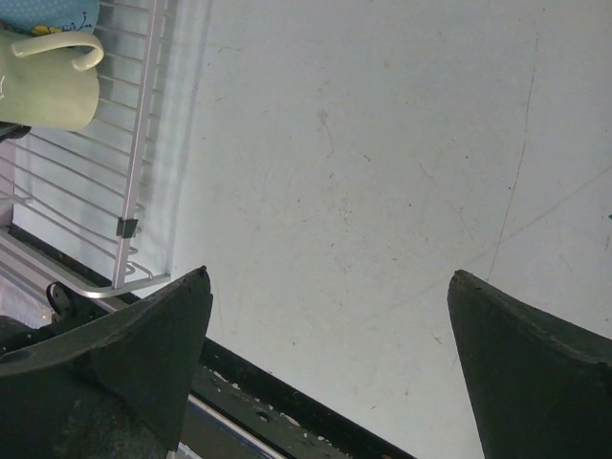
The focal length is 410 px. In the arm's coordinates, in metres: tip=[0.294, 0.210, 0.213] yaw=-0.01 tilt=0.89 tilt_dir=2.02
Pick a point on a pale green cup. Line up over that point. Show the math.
Pale green cup: at (27, 78)
Where the gripper would land: (453, 225)
Offset right in the image ~ -0.365 m
Offset up in the image ~ 0.127 m
Image right, in the arm's axes = (cos(yaw), sin(yaw)) = (cos(-0.01), sin(-0.01)) = (1.000, -0.010)
Image up, in the arm's axes = (-sin(yaw), cos(yaw)) = (0.010, 1.000)
Move = offset right * image right + offset up * image up = -0.365 * (1.000, -0.010) + 0.127 * (0.010, 1.000) = (-0.364, 0.131) m
New position = tip + move = (0.294, 0.210) + (-0.364, 0.131) = (-0.070, 0.341) m
Distance to move = sqrt((-0.364)**2 + 0.131**2) = 0.387 m
Lined up before moving (within 0.02 m)? 0.387 >= 0.02, so no
